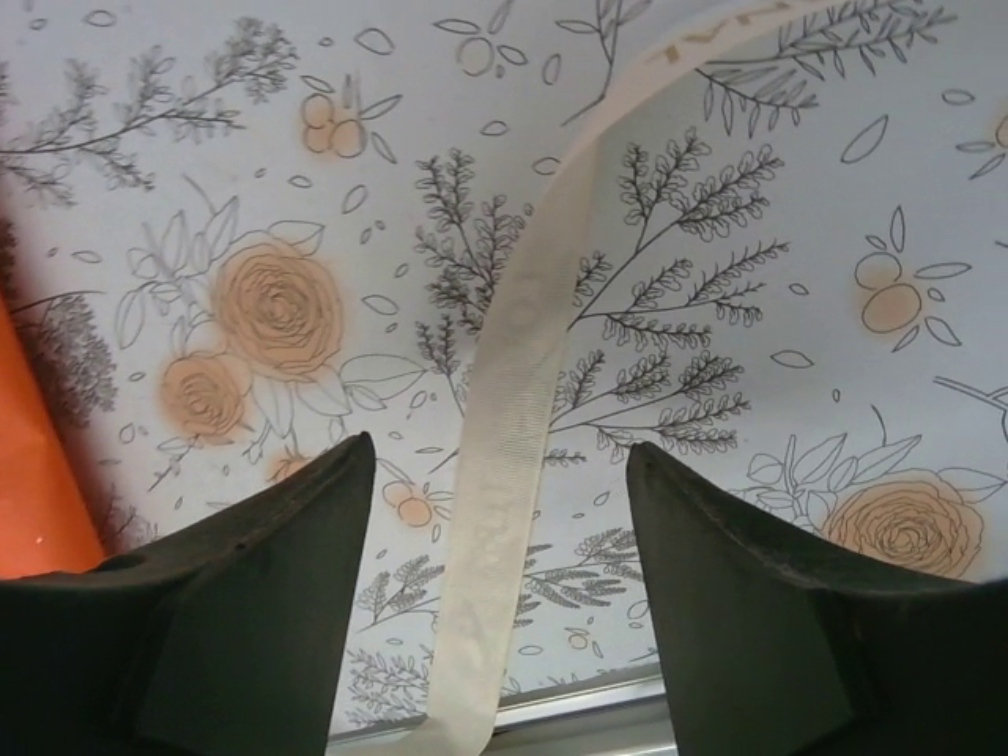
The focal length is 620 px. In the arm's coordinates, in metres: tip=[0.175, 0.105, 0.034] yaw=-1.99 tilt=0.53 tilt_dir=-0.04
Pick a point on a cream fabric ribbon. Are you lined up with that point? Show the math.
Cream fabric ribbon: at (520, 355)
Going straight down, the gripper lands at: (519, 413)
Gap right in the image: about 0.000 m
Gap up in the image: about 0.017 m
Image right, in the arm's axes = (cos(yaw), sin(yaw)) = (cos(-1.99), sin(-1.99)) = (-0.407, -0.913)
Image up, in the arm's axes = (-sin(yaw), cos(yaw)) = (0.913, -0.407)
Move = gap right * image right + gap up * image up = 0.000 * (-0.407, -0.913) + 0.017 * (0.913, -0.407) = (0.016, -0.007) m
New position = tip + move = (0.175, 0.105) + (0.016, -0.007) = (0.191, 0.098) m
Distance to move = sqrt(0.016^2 + (-0.007)^2) = 0.017 m
Lined up (within 0.02 m)? 0.017 < 0.02, so yes
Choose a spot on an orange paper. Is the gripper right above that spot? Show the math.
Orange paper: at (48, 531)
Going straight down, the gripper lands at: (519, 413)
Gap right in the image: about -0.141 m
Gap up in the image: about -0.041 m
Image right, in the arm's axes = (cos(yaw), sin(yaw)) = (cos(-1.99), sin(-1.99)) = (-0.407, -0.913)
Image up, in the arm's axes = (-sin(yaw), cos(yaw)) = (0.913, -0.407)
Move = gap right * image right + gap up * image up = -0.141 * (-0.407, -0.913) + (-0.041) * (0.913, -0.407) = (0.020, 0.145) m
New position = tip + move = (0.175, 0.105) + (0.020, 0.145) = (0.195, 0.250) m
Distance to move = sqrt(0.020^2 + 0.145^2) = 0.146 m
Lined up (within 0.02 m)? 0.146 >= 0.02, so no
